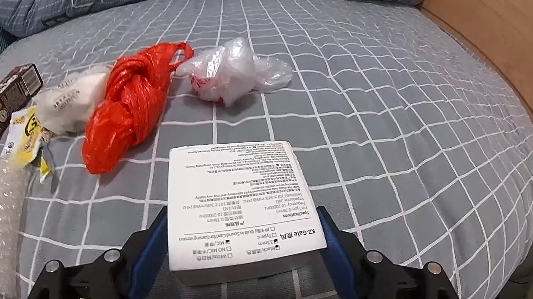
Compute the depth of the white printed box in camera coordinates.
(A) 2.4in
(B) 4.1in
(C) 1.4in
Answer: B
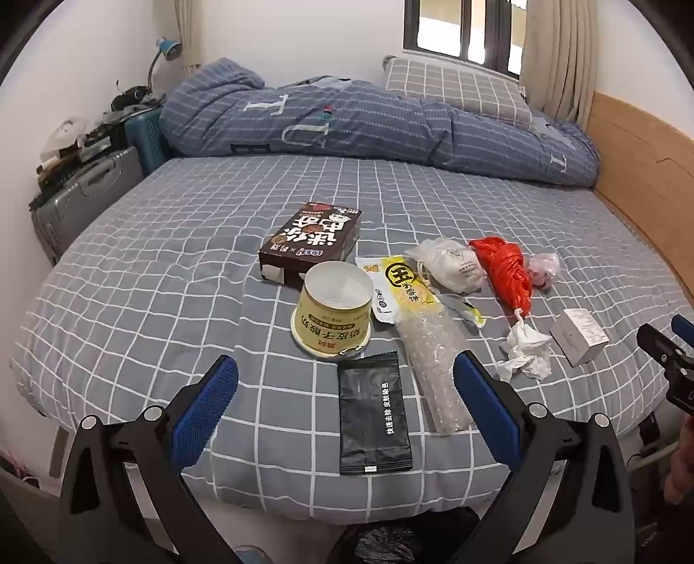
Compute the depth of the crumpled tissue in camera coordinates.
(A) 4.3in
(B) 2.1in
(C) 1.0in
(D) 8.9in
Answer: D
